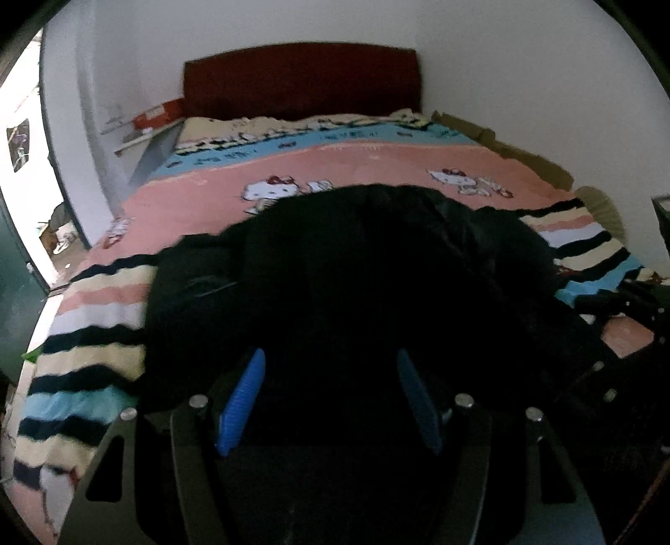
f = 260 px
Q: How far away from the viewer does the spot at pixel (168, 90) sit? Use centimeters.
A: About 99.3 centimeters from the camera.
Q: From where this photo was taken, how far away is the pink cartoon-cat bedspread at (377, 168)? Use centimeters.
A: The camera is 68.8 centimeters from the pink cartoon-cat bedspread at (377, 168).
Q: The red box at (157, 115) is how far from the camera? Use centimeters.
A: Estimated at 91.2 centimeters.
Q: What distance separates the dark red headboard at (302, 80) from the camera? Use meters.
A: That's 1.110 meters.
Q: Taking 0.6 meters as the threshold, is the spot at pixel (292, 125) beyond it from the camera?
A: Yes
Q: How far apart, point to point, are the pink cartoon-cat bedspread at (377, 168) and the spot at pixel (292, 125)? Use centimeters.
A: Somewhere around 74.2 centimeters.
